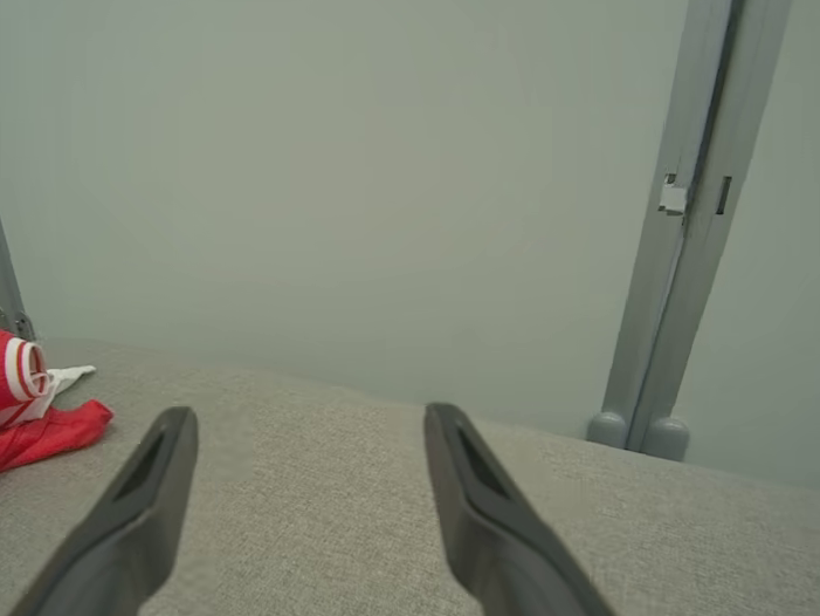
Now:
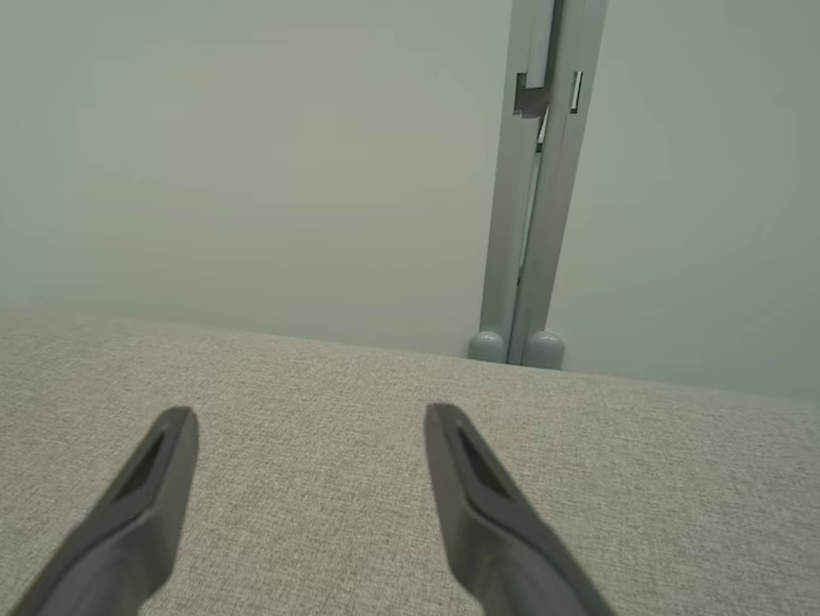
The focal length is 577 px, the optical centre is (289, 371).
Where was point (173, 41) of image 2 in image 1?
[333, 124]
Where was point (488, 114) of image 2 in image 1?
[632, 210]
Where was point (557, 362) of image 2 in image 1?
[677, 449]
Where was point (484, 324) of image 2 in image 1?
[607, 406]
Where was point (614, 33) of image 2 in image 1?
[768, 145]
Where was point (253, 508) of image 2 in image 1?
[447, 579]
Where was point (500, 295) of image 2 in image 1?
[626, 381]
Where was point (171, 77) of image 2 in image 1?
[326, 155]
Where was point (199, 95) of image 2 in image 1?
[350, 173]
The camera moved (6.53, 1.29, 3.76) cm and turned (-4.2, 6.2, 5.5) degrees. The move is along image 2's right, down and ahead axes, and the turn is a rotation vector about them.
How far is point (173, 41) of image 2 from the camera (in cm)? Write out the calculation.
Match in image 1: (333, 124)
Lens distortion: small
Corrected for the turn = (333, 124) rotated by (4.2, -6.2, -5.5) degrees = (244, 72)
Parallax in x = 244 - 173 = 71 px
Pixels from centre = 244 - 289 = -45 px
Depth = (focal length * move right - pixels from centre * move ahead) / parallax = (577 * 6.53 - (-45) * 3.76) / 71 = (3767.81 - (-169.2)) / 71 = 3937.01 / 71 = 55.5 cm
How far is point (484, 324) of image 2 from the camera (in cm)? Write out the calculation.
Match in image 1: (607, 406)
Lens distortion: small
Corrected for the turn = (607, 406) rotated by (4.2, -6.2, -5.5) degrees = (530, 337)
Parallax in x = 530 - 484 = 46 px
Pixels from centre = 530 - 289 = 241 px
Depth = (focal length * move right - pixels from centre * move ahead) / parallax = (577 * 6.53 - 241 * 3.76) / 46 = (3767.81 - 906.16) / 46 = 2861.65 / 46 = 62.2 cm
